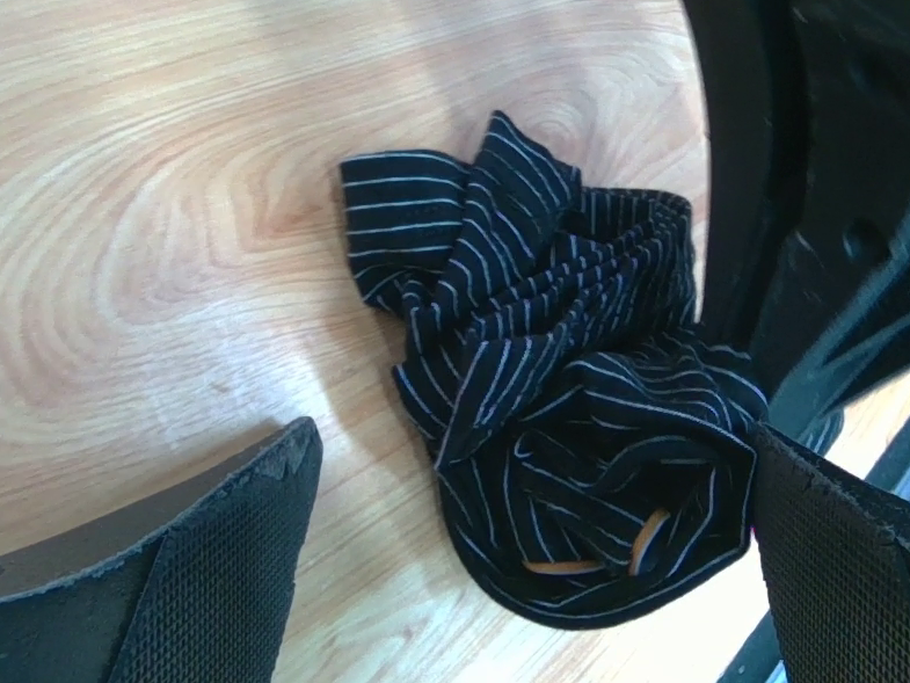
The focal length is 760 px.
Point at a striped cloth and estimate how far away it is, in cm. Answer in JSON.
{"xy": [583, 413], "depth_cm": 15.6}
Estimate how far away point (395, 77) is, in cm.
17.9
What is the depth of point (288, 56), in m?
0.163
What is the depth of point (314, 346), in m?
0.159
